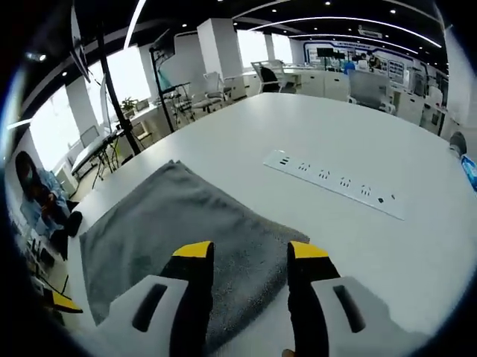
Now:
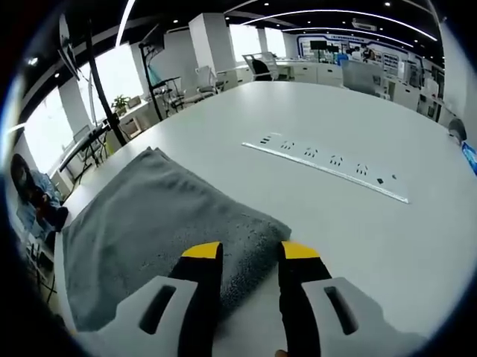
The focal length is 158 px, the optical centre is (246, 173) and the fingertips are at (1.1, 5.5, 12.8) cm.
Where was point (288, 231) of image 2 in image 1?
[307, 240]
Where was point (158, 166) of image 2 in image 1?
[184, 180]
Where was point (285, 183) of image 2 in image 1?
[302, 202]
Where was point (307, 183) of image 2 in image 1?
[320, 202]
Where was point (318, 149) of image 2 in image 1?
[330, 171]
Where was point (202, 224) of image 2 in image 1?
[235, 237]
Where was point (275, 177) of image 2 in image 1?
[293, 197]
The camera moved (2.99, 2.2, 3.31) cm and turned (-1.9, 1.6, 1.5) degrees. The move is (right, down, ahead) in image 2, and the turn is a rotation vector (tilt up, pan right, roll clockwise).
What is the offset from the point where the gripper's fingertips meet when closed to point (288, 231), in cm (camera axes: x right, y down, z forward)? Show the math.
Same point in image 1: (307, 240)
Lens distortion: too large to triangulate
Estimated depth: about 13.4 cm
Right of the camera: about 3.9 cm
Down from the camera: about 5.4 cm
From the fingertips = (right, down, depth) - fingertips = (3.9, 5.4, 13.4) - (1.1, 5.5, 12.8) = (2.8, -0.1, 0.6) cm
Between the fingers? maybe
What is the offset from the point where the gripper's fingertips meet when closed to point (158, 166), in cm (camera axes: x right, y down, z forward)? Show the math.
Same point in image 1: (184, 180)
Lens distortion: too large to triangulate
Estimated depth: about 26.9 cm
Right of the camera: about -17.0 cm
Down from the camera: about -1.4 cm
From the fingertips = (right, down, depth) - fingertips = (-17.0, -1.4, 26.9) - (1.1, 5.5, 12.8) = (-18.1, -6.9, 14.1) cm
Between the fingers? no
